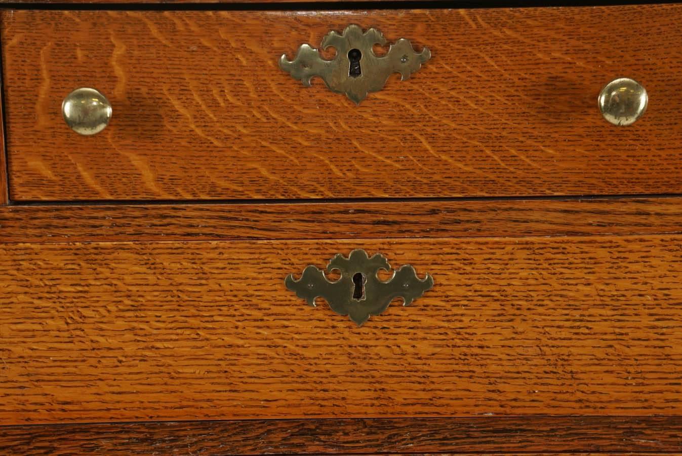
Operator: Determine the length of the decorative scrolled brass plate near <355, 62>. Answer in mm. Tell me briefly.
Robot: close to 94 millimeters
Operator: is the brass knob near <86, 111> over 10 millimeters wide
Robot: yes
